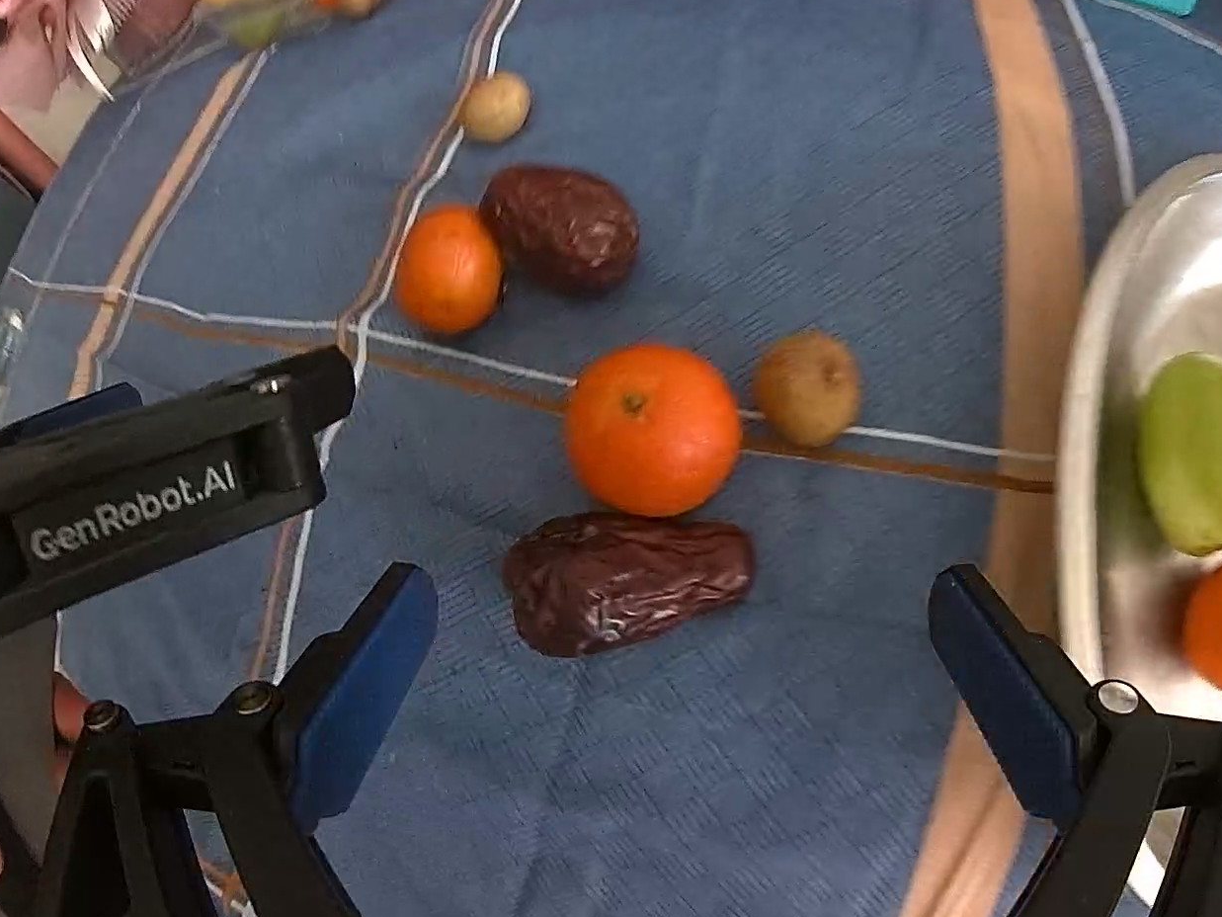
(1) If the items were listed from top to bottom as they appear in the image, would the wrinkled dark date at (628, 585) come before the orange at (653, 430)?
Solution: no
(2) On which side should I place a label so it stays clear of the small brown fruit at (806, 387), left or right?
Solution: left
(3) If you stood in front of the camera, facing it, which way, left or right, would you turn your head to look straight at the small brown fruit at (806, 387)?
Solution: left
